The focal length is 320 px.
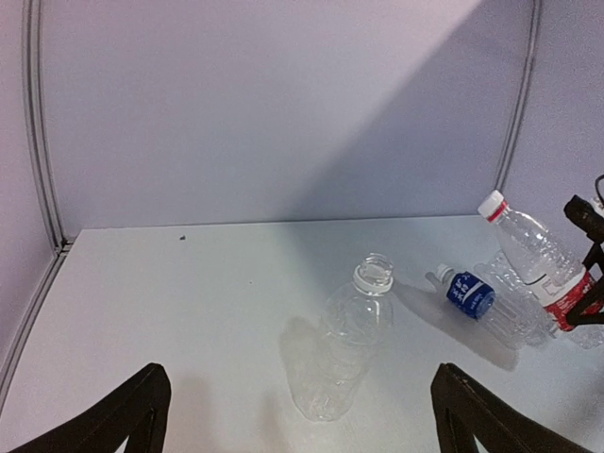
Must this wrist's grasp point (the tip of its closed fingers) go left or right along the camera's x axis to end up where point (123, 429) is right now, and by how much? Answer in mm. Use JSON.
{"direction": "left", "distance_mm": 46}

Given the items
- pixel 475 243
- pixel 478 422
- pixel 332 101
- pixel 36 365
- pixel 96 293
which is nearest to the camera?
pixel 478 422

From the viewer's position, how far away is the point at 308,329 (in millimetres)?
442

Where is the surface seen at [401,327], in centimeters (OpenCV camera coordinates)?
(15.7, 16.3, 46.0)

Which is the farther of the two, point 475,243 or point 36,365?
point 475,243

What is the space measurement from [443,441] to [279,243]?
22.32 inches

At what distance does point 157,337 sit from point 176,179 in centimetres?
33.1

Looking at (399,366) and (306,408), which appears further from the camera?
(399,366)

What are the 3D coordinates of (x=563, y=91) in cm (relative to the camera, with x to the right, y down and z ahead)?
(71.6, -35.4, 61.6)

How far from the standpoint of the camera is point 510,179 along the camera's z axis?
84.7cm

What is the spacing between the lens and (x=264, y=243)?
0.63 meters

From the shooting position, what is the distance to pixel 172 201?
0.63m

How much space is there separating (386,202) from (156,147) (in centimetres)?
54.8

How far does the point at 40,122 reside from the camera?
45.6 cm

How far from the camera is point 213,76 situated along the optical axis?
0.54m

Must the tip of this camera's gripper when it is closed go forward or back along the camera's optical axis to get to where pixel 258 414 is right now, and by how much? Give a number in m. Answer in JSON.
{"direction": "forward", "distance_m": 0.222}

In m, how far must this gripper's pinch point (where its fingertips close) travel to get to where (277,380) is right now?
0.30

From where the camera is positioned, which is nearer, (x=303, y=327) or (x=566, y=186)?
(x=303, y=327)

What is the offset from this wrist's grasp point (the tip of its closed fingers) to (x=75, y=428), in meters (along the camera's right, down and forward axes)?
(-0.052, -0.005, -0.042)

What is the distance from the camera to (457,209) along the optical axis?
2.873 feet

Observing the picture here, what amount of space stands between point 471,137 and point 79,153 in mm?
936

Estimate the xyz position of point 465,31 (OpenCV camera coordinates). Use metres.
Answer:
(0.404, -0.463, 0.616)

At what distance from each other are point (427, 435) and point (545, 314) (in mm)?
394

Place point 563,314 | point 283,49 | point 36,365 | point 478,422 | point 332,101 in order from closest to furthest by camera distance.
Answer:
point 478,422 → point 563,314 → point 36,365 → point 283,49 → point 332,101

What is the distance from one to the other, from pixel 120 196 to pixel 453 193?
0.84 m

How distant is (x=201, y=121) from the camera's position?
572 millimetres

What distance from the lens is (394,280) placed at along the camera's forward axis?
56.9cm
